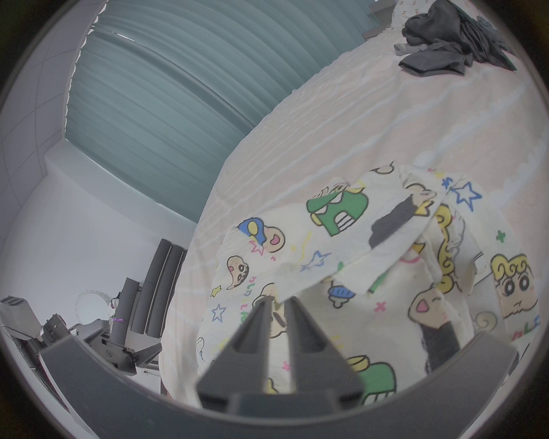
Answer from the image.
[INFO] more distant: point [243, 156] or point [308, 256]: point [243, 156]
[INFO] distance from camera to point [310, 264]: 10 cm
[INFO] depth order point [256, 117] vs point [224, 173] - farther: point [256, 117]
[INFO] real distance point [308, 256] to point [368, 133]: 20 cm
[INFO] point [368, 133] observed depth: 17 cm
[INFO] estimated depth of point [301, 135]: 33 cm
